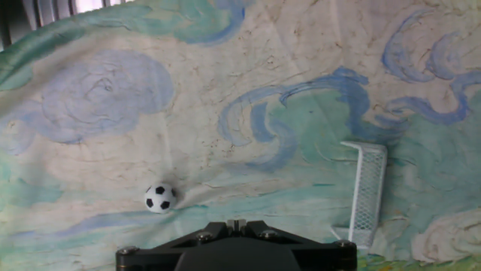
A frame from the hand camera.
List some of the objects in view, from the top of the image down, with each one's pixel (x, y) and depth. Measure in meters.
white toy soccer goal: [372, 158], 0.368 m
small soccer ball: [161, 199], 0.377 m

